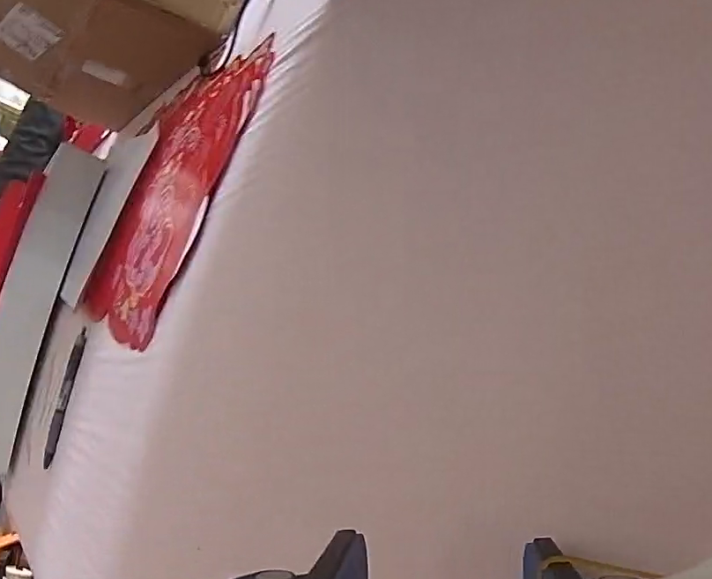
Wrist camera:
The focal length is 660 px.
Input: Between the spot at pixel (49, 170) and the spot at pixel (78, 495), which is nearer the lens? Answer in JSON.
Output: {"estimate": "spot at pixel (78, 495)"}
Input: Determine the additional camera distance of the spot at pixel (339, 73) over the spot at pixel (611, 567). Answer in inches. Answer in JSON.
Output: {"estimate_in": 9.4}
Input: Looking at this photo, what's the depth of the spot at pixel (290, 378) in inches? Answer in JSON.
Output: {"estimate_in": 11.3}
Input: Does the spot at pixel (149, 382) or the spot at pixel (160, 64) sit farther from the camera? Answer in JSON.
Output: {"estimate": "spot at pixel (160, 64)"}
